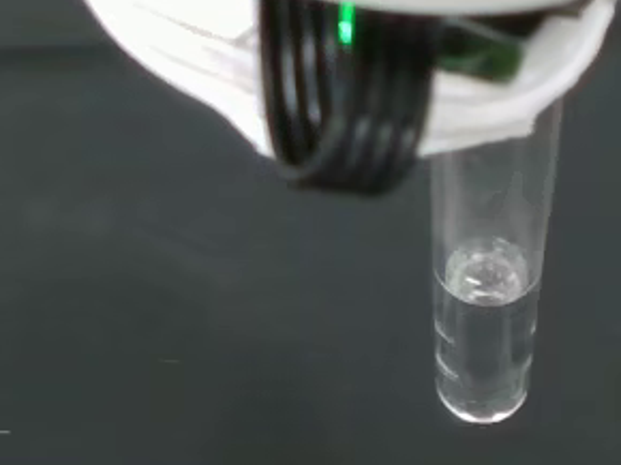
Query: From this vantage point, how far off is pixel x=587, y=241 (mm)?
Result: 466 millimeters.
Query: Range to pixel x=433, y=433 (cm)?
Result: 42.1 centimeters.
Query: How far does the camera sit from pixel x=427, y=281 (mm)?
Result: 459 millimeters.
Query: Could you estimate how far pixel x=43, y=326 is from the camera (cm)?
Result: 45.7 centimeters.
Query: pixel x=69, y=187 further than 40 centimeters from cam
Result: Yep.
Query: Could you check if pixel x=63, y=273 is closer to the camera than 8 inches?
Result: Nope.
